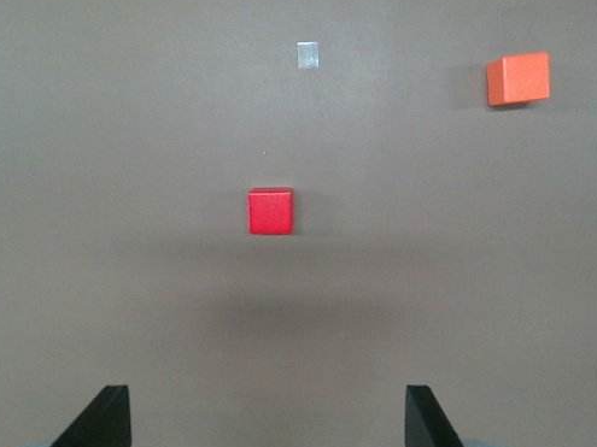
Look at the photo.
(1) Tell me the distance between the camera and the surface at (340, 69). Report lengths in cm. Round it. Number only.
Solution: 55
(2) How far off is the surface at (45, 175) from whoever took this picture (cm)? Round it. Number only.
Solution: 58
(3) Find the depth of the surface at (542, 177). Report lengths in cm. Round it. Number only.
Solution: 57
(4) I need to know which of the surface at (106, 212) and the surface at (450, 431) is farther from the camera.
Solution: surface at (106, 212)
